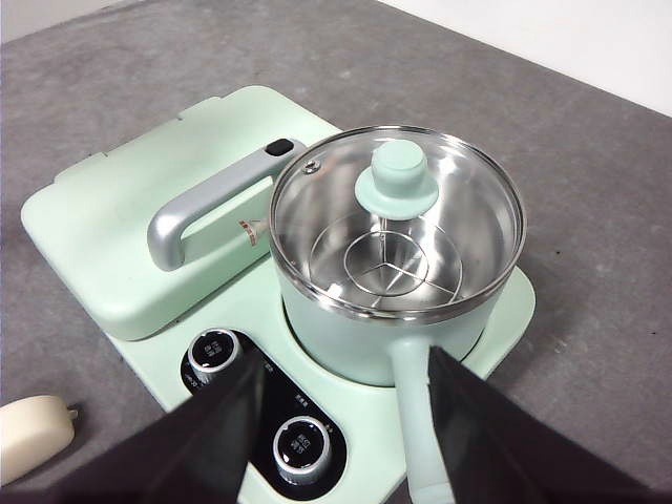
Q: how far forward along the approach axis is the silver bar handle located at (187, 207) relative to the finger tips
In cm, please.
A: About 20.3 centimeters
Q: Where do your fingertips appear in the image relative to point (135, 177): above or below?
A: Below
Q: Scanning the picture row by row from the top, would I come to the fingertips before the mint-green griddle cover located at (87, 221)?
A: No
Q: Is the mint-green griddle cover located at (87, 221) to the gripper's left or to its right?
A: Left
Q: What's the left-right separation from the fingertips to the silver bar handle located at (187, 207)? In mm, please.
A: Left: 106 millimeters
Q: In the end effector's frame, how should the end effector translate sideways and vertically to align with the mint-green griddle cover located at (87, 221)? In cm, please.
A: Left: 19.4 centimeters, then down: 3.7 centimeters
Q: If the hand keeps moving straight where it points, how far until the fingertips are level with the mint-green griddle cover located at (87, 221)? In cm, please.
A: About 24.0 centimeters
